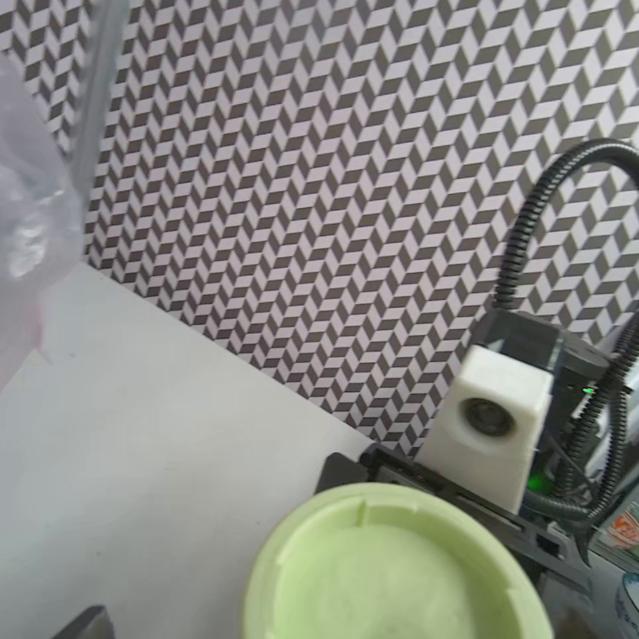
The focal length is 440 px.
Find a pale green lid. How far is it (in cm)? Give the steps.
Pixel: (396, 636)
Opposite edges: (243, 610), (543, 610)
Size in the image = 543 − 243 = 300 px
Actual size ≈ 7.3 cm
Distance from the camera = focal length × actual size / size in the image = 440 × 7.3 / 300 = 10.7 cm
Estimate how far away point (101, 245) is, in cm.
79.6
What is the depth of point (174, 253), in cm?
76.9
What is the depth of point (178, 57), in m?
0.669
